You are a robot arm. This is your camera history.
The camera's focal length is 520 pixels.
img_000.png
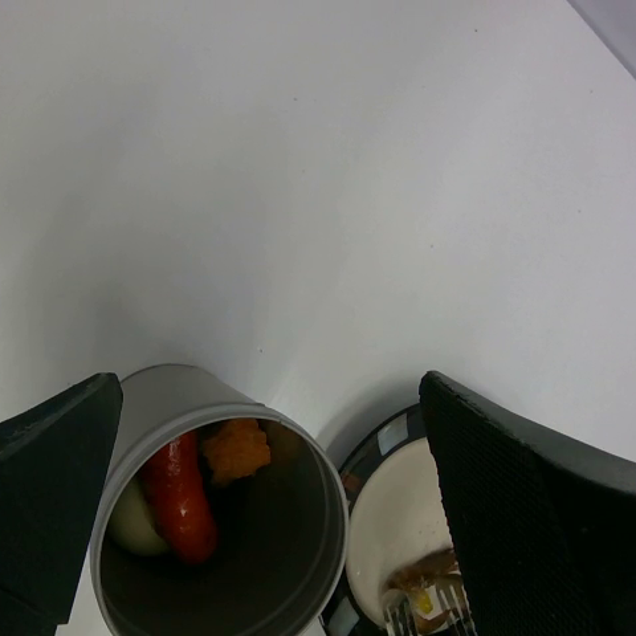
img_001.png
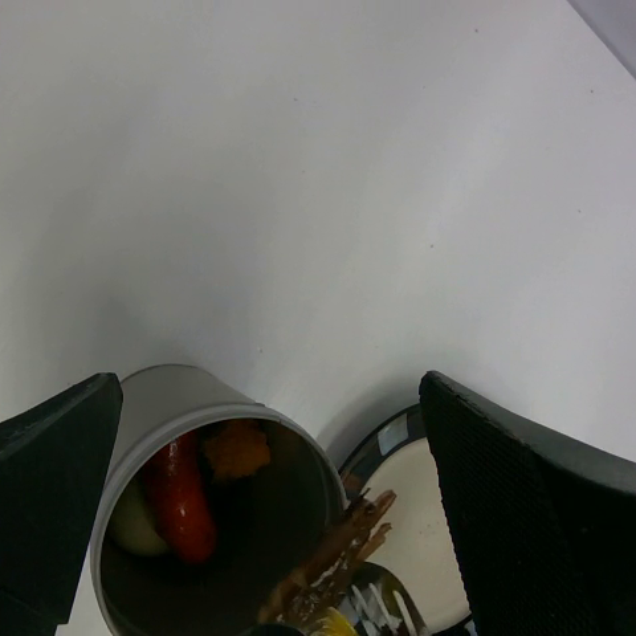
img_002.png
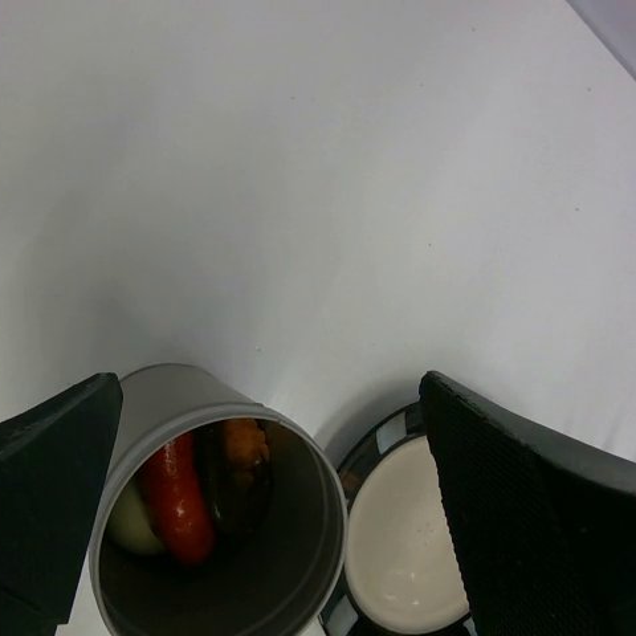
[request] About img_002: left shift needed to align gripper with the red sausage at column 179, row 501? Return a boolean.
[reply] True
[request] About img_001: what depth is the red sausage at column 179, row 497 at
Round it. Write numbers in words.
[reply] Ten inches.
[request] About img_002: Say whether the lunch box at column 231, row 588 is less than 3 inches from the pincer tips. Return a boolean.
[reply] False
